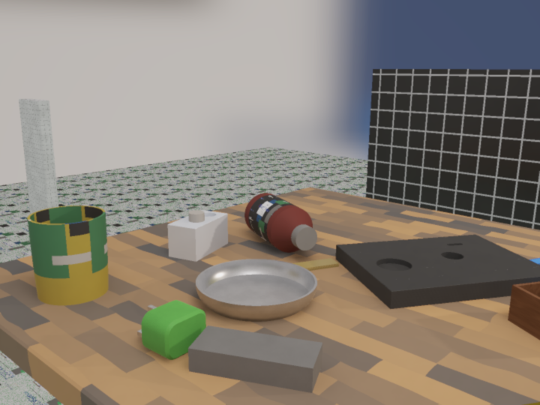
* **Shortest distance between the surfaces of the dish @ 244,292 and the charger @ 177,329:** 3.6 centimeters
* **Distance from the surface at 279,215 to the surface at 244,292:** 14.5 centimeters
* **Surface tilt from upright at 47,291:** 3°
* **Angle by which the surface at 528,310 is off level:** 90°
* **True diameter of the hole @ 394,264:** 4.0 centimeters
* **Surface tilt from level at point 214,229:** 90°
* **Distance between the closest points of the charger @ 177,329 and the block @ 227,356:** 0.4 centimeters
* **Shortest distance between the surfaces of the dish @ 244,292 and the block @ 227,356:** 4.5 centimeters
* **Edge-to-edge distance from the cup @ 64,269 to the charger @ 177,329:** 10.2 centimeters
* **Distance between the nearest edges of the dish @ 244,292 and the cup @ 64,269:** 9.7 centimeters
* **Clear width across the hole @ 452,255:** 2.6 centimeters
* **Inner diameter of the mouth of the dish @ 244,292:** 12.0 centimeters
